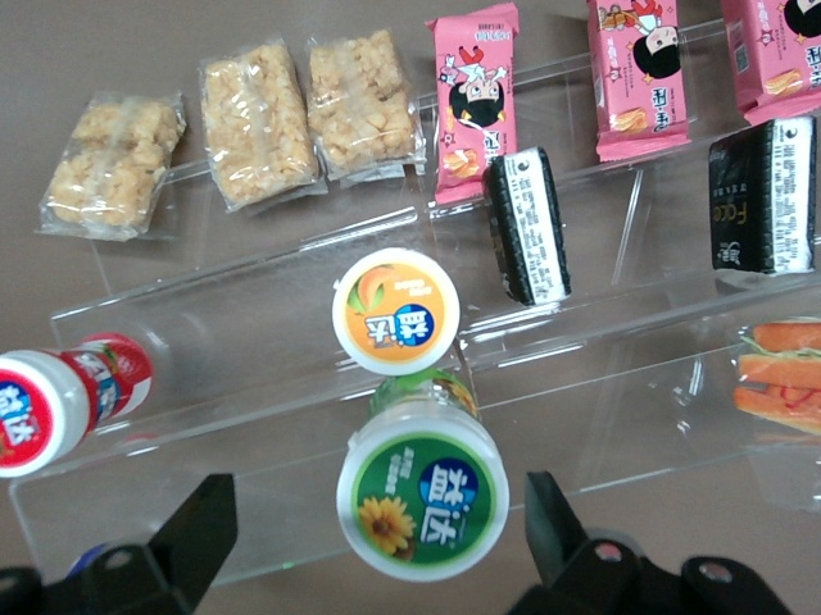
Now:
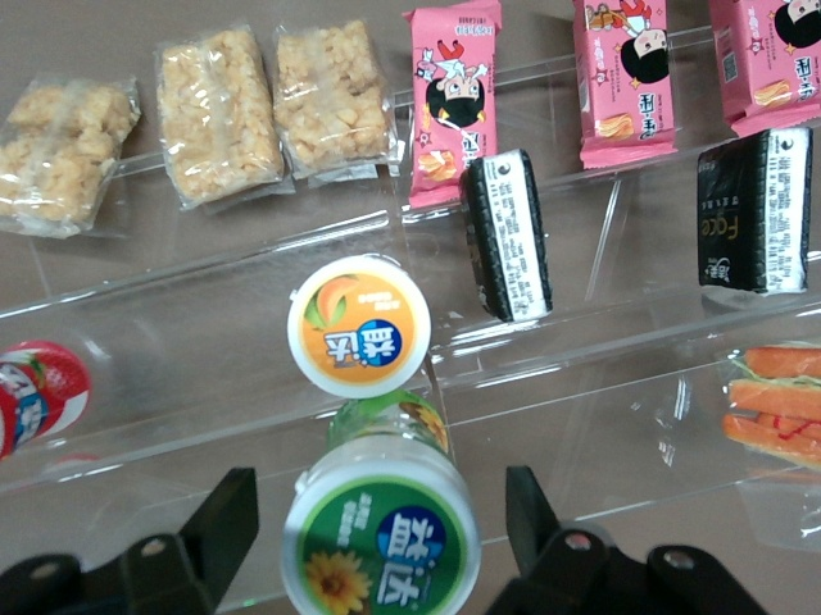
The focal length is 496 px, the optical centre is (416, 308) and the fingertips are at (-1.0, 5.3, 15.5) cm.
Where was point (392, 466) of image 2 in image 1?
[430, 424]
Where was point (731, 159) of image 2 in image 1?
[739, 148]
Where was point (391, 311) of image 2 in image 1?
[424, 297]
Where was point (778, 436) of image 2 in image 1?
[784, 405]
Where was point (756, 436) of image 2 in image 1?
[764, 406]
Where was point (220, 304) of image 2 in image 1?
[265, 296]
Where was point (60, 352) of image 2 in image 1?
[127, 343]
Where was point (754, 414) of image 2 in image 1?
[763, 386]
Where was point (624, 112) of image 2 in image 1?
[637, 106]
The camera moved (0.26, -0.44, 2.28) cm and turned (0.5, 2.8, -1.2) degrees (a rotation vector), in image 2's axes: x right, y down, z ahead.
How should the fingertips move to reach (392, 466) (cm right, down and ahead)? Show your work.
Match in image 1: (430, 424)
Lens distortion: small
With the camera's turn undone = (430, 424) rotated by (-0.5, -2.8, 1.2) degrees = (403, 429)
Disparity in y = 429 − 466 = -37 px
Pixels from centre = 429 − 308 = 121 px
Depth = (focal length × move down − pixels from centre × move ahead) ÷ disparity = (496 × (-0.44) − 121 × 2.28) ÷ (-37) = (-218.24 − 275.88) ÷ (-37) = -494.12 ÷ (-37) = 13.4 cm
Right of the camera = (x − centre x) × depth ÷ focal length = (392 − 416) × 13.4 ÷ 496 = -0.6 cm
Down from the camera = (y − centre y) × depth ÷ focal length = (466 − 308) × 13.4 ÷ 496 = 4.3 cm
From the fingertips = (right, down, depth) − fingertips = (-0.6, 4.3, 13.4) − (-1.0, 5.3, 15.5) = (0.4, -1.0, -2.1) cm
Would closing now pinch that exact spot? maybe
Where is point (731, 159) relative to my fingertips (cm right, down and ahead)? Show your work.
Match in image 1: (739, 148)
Lens distortion: small
With the camera's turn undone = (739, 148) rotated by (-0.5, -2.8, 1.2) degrees = (708, 164)
Disparity in x = 708 − 731 = -23 px
Pixels from centre = 708 − 416 = 292 px
Depth = (focal length × move right − pixels from centre × move ahead) ÷ disparity = (496 × 0.26 − 292 × 2.28) ÷ (-23) = (128.96 − 665.76) ÷ (-23) = -536.8 ÷ (-23) = 23.3 cm
Right of the camera ≈ 15.0 cm
Down from the camera ≈ -7.1 cm
From the fingertips = (right, down, depth) − fingertips = (15.0, -7.1, 23.3) − (-1.0, 5.3, 15.5) = (16.0, -12.4, 7.8) cm
Would closing now pinch that exact spot? no
